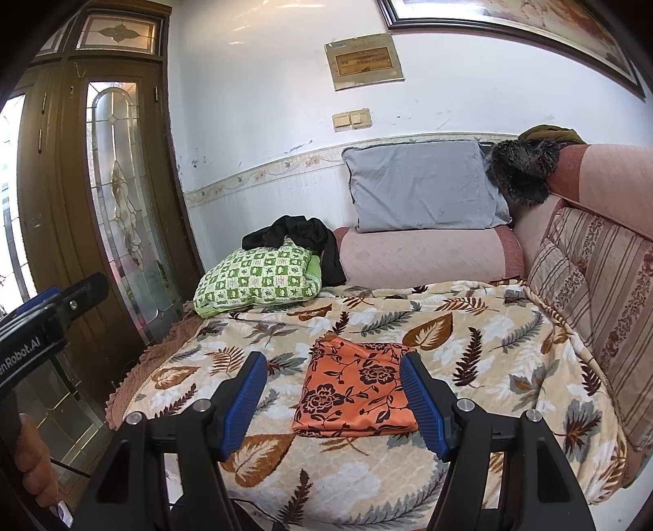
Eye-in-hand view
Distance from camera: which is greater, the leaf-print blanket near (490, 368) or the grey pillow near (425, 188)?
The grey pillow.

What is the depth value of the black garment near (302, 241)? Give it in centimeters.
97.0 cm.

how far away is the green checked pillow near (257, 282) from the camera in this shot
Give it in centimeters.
85.0 cm.

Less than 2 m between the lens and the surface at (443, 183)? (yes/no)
Yes.

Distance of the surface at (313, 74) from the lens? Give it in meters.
0.860 m.

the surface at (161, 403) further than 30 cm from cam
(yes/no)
Yes.

